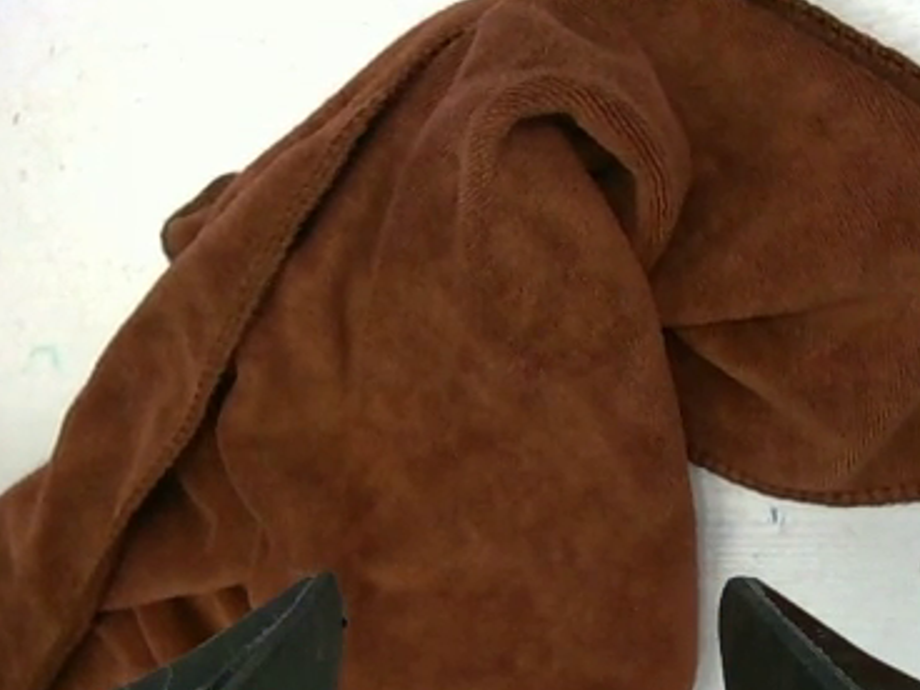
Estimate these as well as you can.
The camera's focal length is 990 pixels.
What's the spacing between the jaw tips and the brown cloth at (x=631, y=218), in cm? Just the number.
12.3
